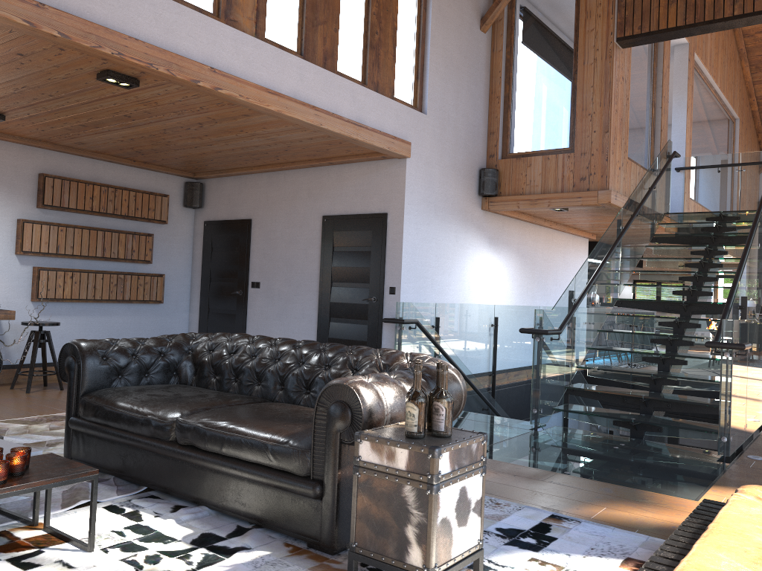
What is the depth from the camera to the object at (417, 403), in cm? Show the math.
Edges: (418, 360), (414, 438)
True size across the line of sight ≈ 31.2 cm
Size in pixels = √((418 - 414)² + (438 - 360)²) = 78 px
Focal length ≈ 660 px
Distance from the camera = focal length × true size / size in pixels = 660 × 31.2 / 78 = 264.0 cm
